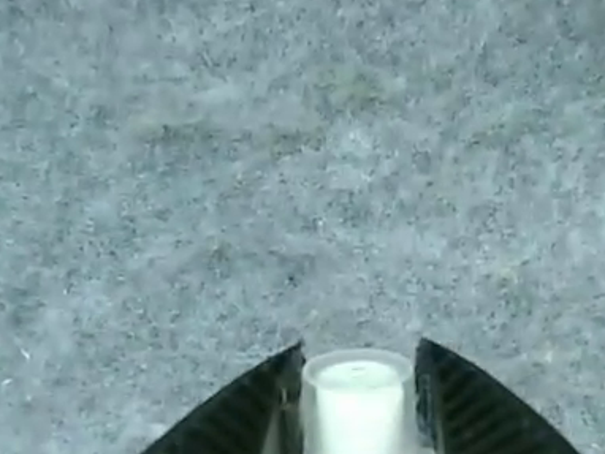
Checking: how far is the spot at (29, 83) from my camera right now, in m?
0.155
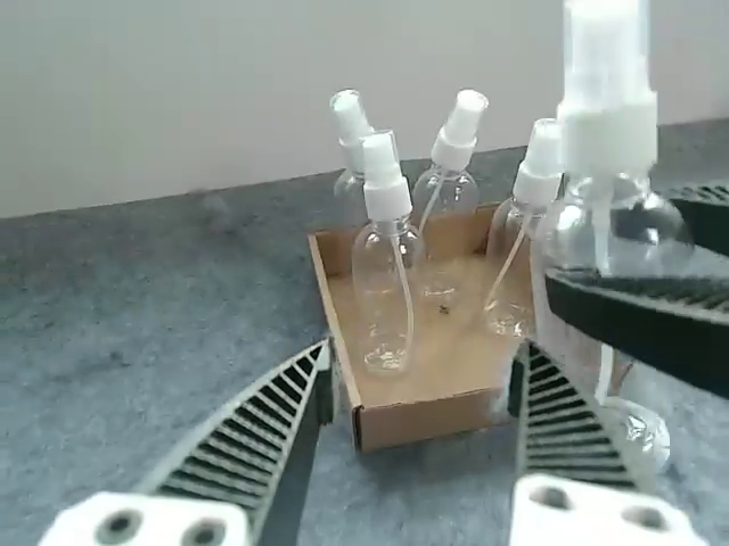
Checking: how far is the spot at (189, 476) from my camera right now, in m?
0.084
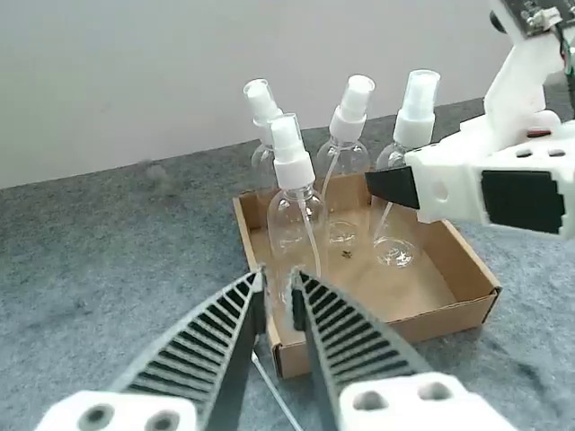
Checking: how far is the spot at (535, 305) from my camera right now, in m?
0.294
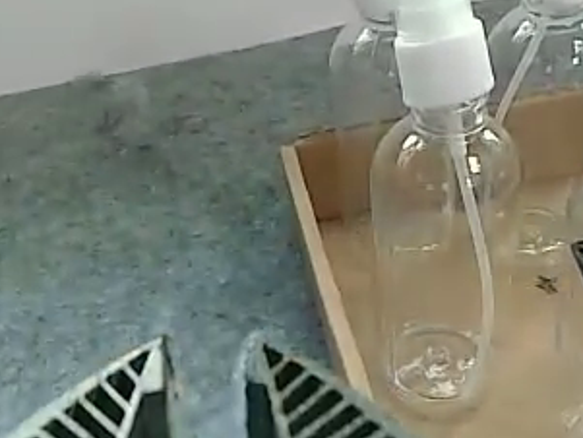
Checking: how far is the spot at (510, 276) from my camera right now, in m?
0.323
